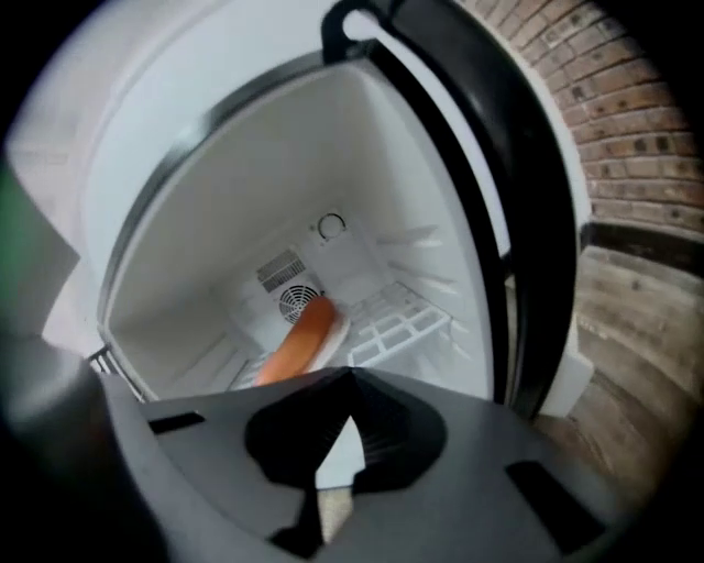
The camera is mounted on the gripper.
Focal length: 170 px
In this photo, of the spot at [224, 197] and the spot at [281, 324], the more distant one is the spot at [281, 324].
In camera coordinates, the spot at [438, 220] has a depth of 0.10 m.
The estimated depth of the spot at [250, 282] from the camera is 0.28 m.
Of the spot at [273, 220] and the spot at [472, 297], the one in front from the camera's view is the spot at [472, 297].
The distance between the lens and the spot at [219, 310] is 0.28 m.
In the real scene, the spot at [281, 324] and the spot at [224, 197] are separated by 0.23 m, point to point.
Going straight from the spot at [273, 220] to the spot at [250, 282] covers 0.12 m.
